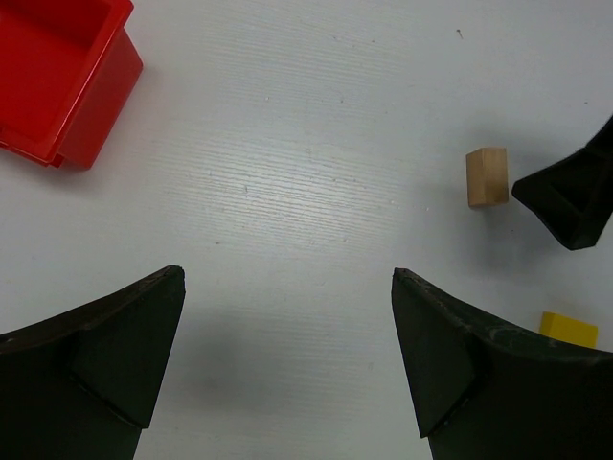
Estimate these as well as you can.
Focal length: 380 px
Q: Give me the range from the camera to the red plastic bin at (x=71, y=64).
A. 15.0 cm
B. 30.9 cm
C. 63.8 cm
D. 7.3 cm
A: B. 30.9 cm
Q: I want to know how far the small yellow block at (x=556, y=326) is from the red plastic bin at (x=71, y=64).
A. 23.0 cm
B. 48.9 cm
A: B. 48.9 cm
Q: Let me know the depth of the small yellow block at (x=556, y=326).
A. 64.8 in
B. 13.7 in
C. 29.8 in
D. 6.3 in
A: B. 13.7 in
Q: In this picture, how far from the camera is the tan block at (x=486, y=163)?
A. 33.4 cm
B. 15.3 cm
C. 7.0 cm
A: A. 33.4 cm
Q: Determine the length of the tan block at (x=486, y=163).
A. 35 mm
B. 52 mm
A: B. 52 mm
